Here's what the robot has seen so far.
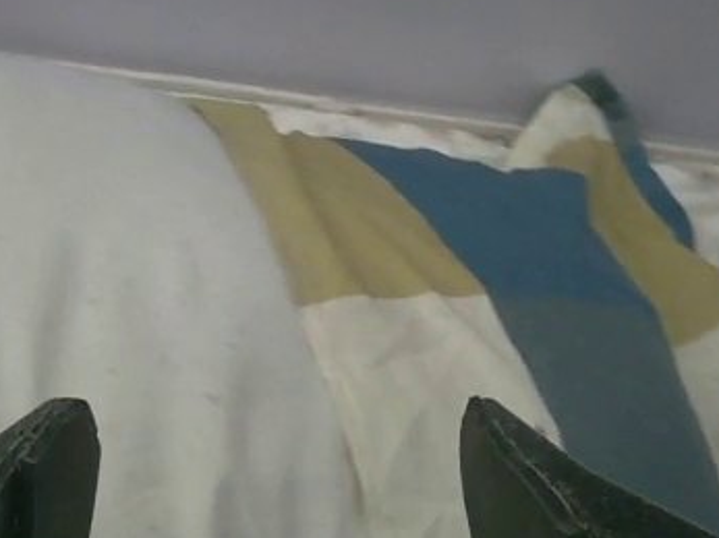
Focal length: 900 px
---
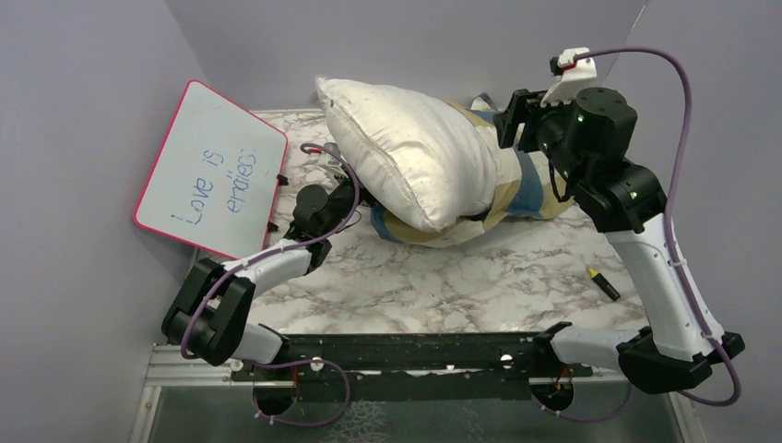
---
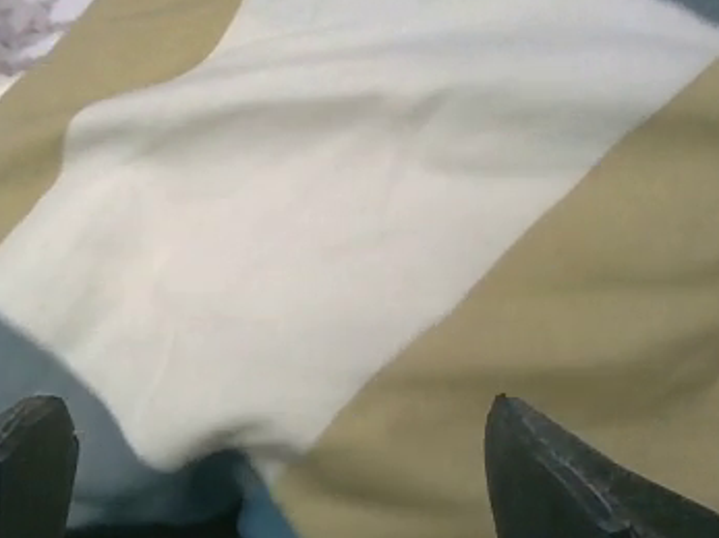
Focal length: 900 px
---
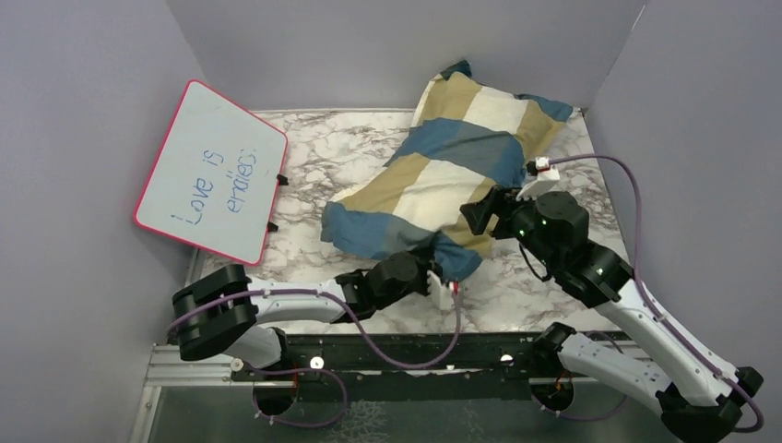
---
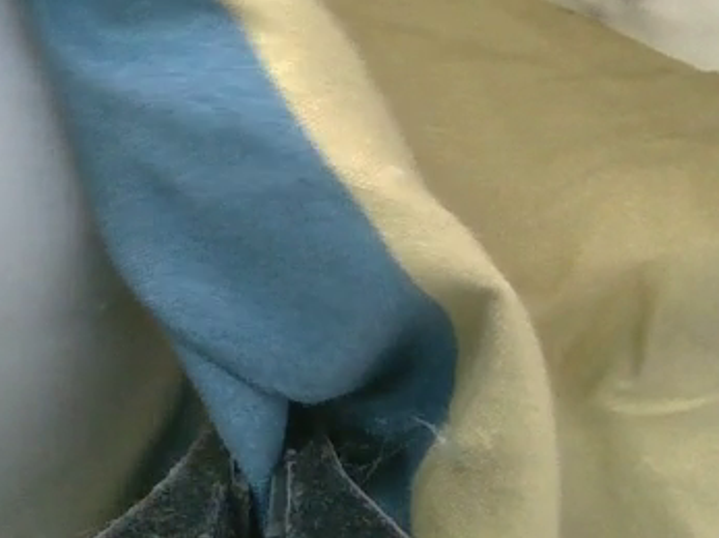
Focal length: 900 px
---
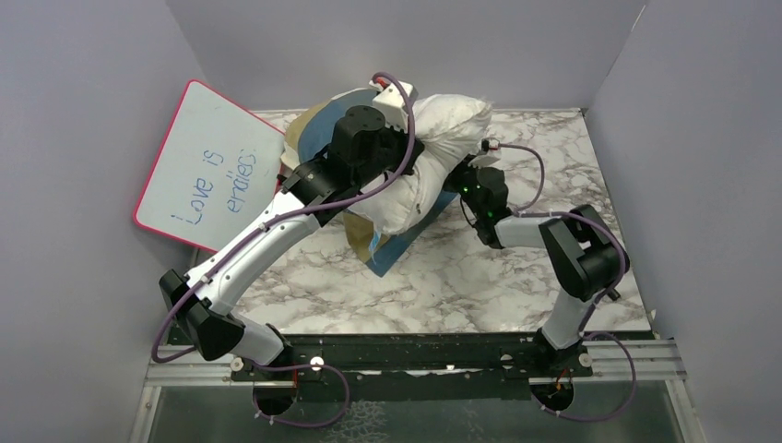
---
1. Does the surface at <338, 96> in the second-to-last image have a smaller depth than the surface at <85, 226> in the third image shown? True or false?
True
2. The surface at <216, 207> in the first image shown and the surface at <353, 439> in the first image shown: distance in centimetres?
9.1 cm
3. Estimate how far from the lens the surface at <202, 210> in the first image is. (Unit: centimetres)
30.1 cm
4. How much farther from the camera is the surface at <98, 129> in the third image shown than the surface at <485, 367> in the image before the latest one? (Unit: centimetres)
16.2 cm
